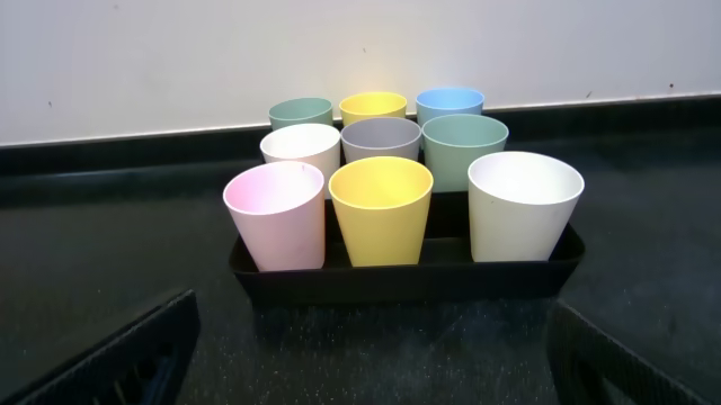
Question: If a laser pointer held at the pink cup at x=274, y=200 put its dot on the white cup at x=524, y=186, in which direction across the image was it shining, right or left?
(A) right (B) left
Answer: A

Question: If the yellow cup at x=379, y=186 is pushed straight away from the white cup at x=524, y=186, which way does the yellow cup at x=379, y=186 slide in the image, left or right?
(A) right (B) left
Answer: B

